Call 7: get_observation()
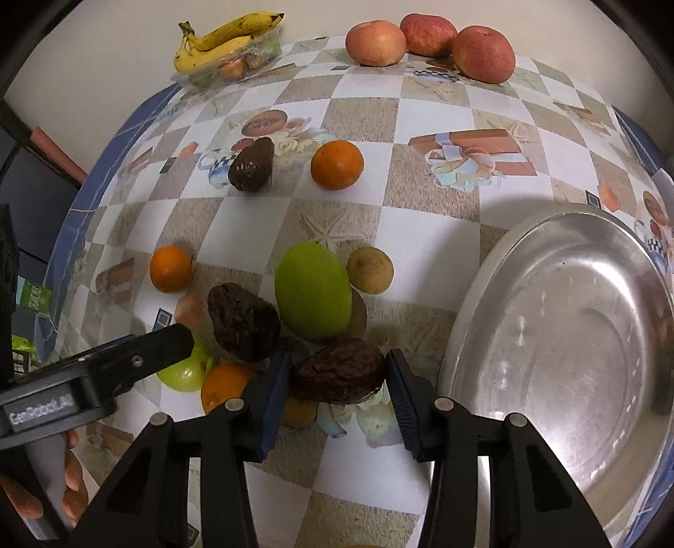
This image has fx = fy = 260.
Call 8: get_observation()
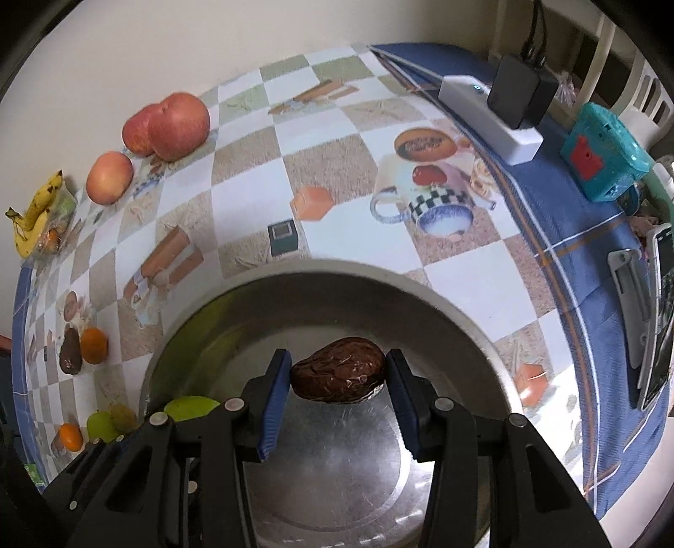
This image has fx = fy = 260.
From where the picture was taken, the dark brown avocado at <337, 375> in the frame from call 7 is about 10 cm away.
